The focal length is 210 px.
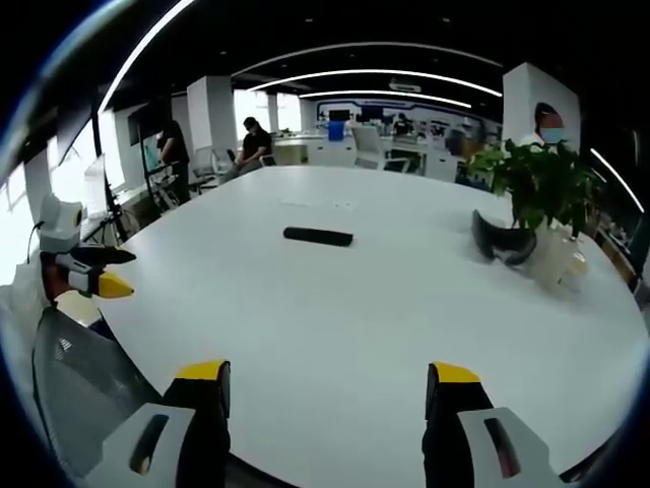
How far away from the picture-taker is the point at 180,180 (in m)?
1.811

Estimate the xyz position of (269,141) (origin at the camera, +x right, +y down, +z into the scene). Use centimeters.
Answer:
(-70.5, -148.9, 230.1)

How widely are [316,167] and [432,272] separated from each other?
3.144ft

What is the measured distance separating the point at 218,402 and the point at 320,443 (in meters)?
0.151

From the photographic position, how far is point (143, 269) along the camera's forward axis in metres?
0.384

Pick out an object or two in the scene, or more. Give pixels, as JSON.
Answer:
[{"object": "potted plant", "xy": [543, 188]}]

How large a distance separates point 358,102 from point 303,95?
1.542 m

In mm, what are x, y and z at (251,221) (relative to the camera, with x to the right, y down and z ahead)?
(-204, -110, 551)

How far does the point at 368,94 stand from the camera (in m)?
4.239

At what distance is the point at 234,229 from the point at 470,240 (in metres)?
0.601

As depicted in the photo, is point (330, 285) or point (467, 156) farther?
point (467, 156)

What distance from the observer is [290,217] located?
55.6cm

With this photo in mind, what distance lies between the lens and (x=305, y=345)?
0.250 m

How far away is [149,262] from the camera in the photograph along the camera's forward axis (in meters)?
0.409

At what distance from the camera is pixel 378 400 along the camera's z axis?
187 millimetres

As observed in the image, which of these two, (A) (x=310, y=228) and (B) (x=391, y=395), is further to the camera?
(A) (x=310, y=228)

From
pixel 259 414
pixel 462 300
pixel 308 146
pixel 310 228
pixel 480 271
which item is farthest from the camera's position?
pixel 308 146

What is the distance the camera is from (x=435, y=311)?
280mm
